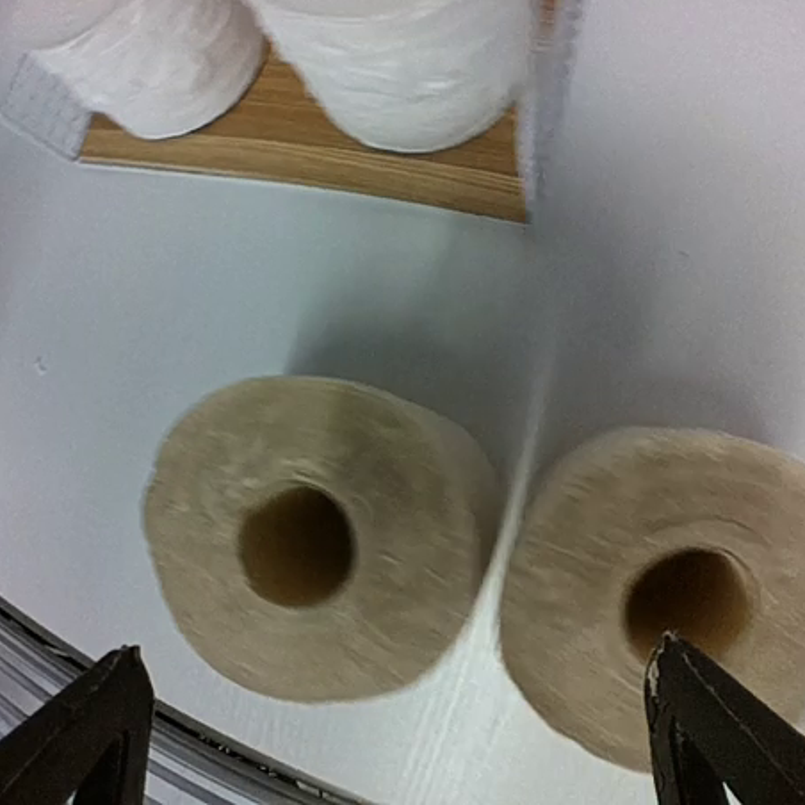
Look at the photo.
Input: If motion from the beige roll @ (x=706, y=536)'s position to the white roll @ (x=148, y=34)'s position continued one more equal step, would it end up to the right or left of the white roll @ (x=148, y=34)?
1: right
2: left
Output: 2
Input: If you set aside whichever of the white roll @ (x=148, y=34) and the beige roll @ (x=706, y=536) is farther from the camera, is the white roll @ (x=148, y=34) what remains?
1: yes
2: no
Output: 2
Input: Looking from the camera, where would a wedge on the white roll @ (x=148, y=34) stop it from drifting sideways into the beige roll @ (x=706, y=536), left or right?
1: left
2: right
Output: 2
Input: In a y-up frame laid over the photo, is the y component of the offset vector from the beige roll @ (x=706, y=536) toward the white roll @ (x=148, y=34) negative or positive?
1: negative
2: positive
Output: 2
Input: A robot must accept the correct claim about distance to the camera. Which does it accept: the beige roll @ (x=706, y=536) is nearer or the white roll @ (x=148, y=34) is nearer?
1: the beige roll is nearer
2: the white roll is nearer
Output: 1
